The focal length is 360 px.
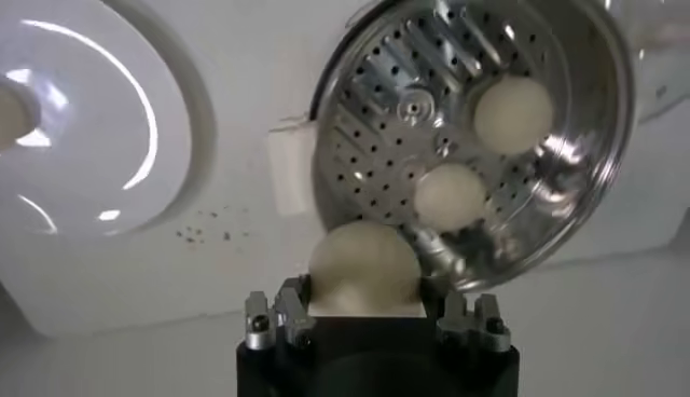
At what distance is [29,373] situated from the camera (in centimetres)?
54.5

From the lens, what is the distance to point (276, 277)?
610mm

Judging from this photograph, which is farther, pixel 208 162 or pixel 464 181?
pixel 208 162

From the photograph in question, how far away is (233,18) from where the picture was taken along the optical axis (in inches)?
16.73

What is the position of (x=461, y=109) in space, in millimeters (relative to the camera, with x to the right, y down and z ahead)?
(117, -96, 368)

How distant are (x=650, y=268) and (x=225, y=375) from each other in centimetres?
78.9

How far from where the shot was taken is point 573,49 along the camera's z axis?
1.107ft

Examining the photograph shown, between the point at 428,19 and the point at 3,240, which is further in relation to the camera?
the point at 3,240

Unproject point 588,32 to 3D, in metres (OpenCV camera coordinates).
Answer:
(0.203, -0.144, 0.301)

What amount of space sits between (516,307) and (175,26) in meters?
0.659

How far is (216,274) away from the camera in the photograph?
589 millimetres

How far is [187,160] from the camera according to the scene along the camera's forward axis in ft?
1.536

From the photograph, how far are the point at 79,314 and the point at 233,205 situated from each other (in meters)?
0.328

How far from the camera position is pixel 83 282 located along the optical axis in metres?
0.558

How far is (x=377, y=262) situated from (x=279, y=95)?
32.4 cm

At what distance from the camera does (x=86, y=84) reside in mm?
428

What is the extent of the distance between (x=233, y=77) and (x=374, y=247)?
336mm

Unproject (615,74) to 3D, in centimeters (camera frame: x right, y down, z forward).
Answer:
(23.4, -11.2, 31.1)

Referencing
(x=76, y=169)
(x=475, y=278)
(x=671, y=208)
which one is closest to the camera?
(x=475, y=278)

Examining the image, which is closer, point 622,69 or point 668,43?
point 622,69

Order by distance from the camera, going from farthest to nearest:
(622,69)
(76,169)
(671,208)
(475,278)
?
(671,208) → (76,169) → (475,278) → (622,69)

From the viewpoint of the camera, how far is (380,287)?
22.5 centimetres

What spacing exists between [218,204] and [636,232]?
2.573 feet
